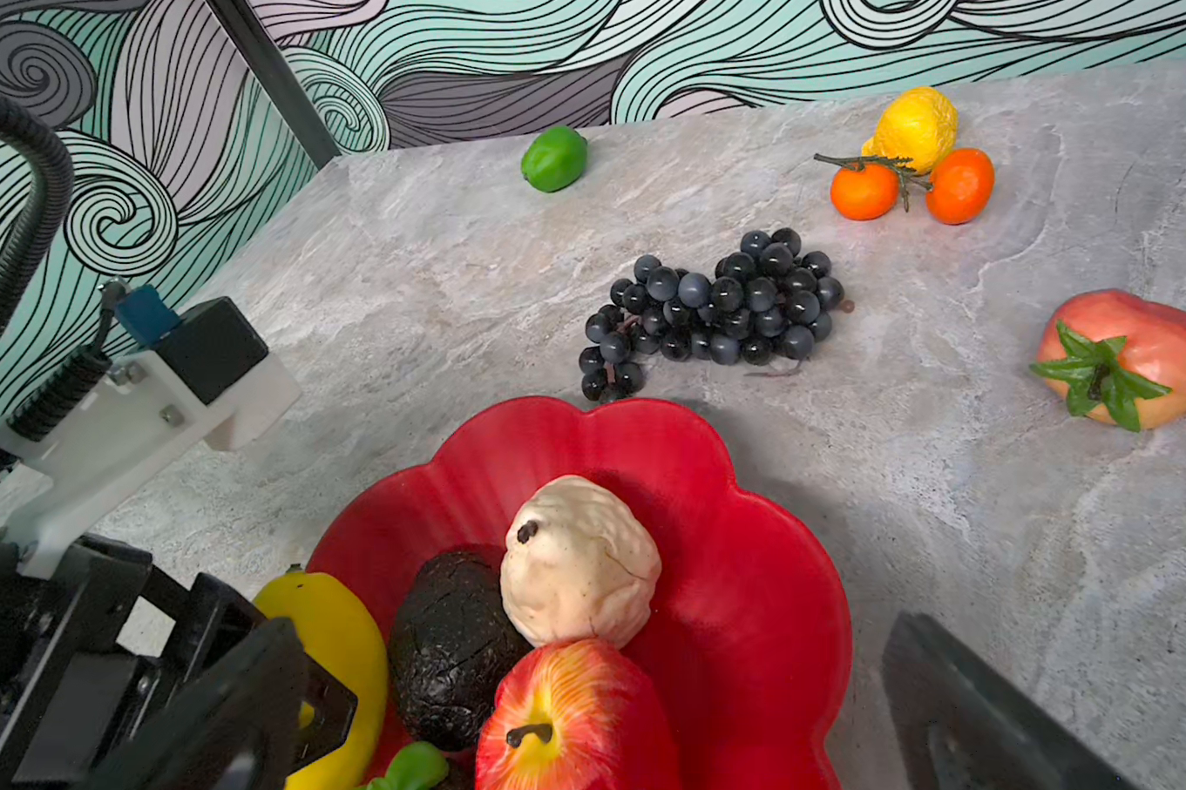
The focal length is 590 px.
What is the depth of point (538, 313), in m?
0.454
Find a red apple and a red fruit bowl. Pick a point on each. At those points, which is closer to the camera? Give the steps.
Red apple: pixel (578, 758), depth ~ 18.1 cm
Red fruit bowl: pixel (746, 641), depth ~ 24.0 cm
Comparison: 18.1 < 24.0
Closer: red apple
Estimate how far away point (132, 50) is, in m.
0.642
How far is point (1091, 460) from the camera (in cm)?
26.4
